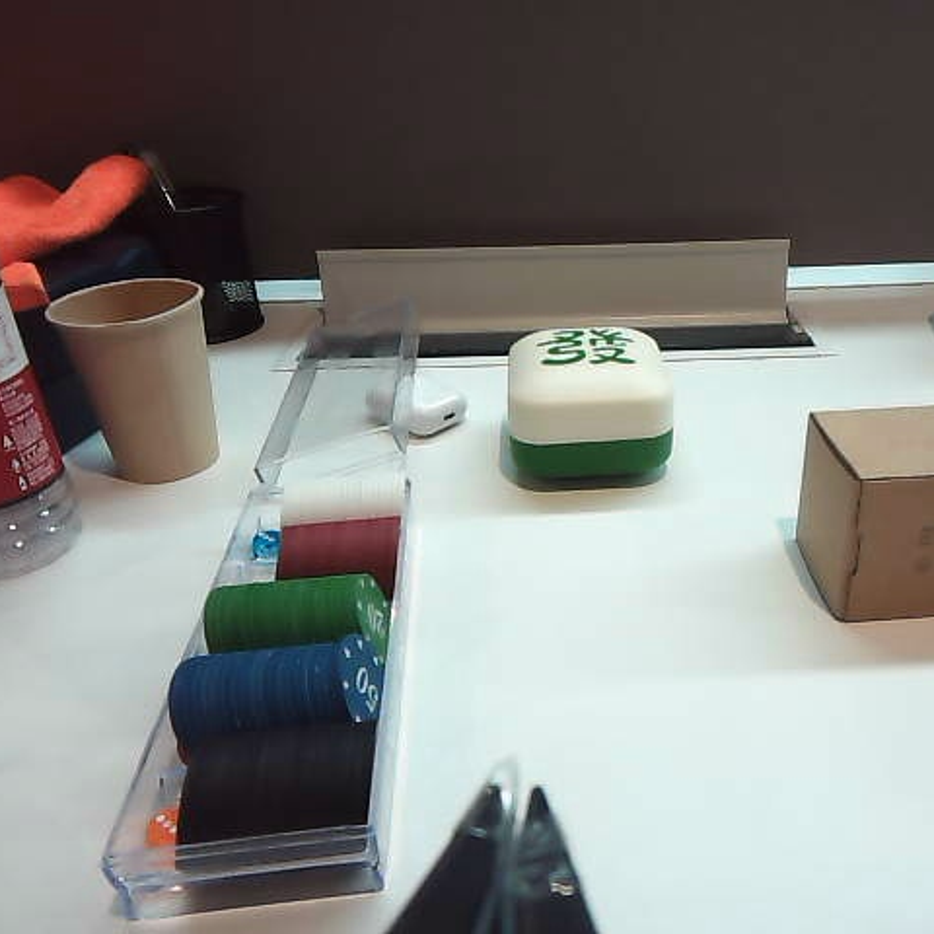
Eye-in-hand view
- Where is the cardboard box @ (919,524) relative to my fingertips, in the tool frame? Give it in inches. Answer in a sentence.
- You'd move 5.3 inches to the right, 4.3 inches down and 9.1 inches forward.
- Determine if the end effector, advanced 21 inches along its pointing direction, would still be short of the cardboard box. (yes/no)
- No
